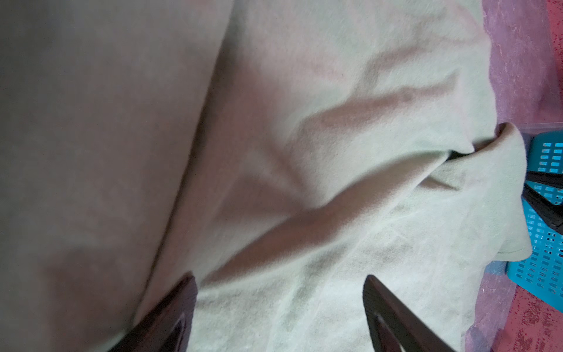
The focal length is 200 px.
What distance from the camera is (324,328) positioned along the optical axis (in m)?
0.15

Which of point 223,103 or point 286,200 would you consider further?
point 286,200

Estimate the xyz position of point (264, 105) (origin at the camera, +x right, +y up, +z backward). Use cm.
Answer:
(-0.8, 3.3, -10.2)

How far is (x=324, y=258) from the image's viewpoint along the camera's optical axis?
13.8 cm

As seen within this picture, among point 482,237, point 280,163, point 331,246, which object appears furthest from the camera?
point 482,237

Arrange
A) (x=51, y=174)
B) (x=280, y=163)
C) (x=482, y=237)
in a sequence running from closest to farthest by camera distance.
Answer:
(x=51, y=174) → (x=280, y=163) → (x=482, y=237)

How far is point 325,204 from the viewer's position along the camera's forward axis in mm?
132

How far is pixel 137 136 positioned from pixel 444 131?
7.58 inches

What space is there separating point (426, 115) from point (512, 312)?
0.71 m

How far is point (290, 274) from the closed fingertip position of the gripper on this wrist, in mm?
35

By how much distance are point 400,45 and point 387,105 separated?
3.8cm

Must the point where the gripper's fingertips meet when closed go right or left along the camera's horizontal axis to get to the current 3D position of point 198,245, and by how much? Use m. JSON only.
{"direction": "left", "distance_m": 0.039}

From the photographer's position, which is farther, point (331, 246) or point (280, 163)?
point (331, 246)

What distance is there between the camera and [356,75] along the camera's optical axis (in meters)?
0.12

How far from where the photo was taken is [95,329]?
79 mm

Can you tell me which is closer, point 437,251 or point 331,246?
point 331,246

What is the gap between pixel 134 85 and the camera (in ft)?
0.25

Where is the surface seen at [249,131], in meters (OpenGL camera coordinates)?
(-0.016, 0.021, -0.101)

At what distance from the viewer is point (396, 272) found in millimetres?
186

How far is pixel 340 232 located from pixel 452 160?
122 millimetres

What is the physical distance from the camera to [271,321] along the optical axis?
125mm

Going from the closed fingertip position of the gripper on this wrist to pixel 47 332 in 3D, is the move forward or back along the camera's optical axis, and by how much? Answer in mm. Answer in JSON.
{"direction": "back", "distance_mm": 21}

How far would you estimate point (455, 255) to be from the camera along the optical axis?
255mm

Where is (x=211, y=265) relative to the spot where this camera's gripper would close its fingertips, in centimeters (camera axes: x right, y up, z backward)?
(-3.4, 0.7, -0.7)

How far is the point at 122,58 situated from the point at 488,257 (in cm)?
48.6

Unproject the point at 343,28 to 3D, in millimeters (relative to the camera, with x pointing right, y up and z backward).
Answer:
(37, 79, -114)

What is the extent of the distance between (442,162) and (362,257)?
0.313ft
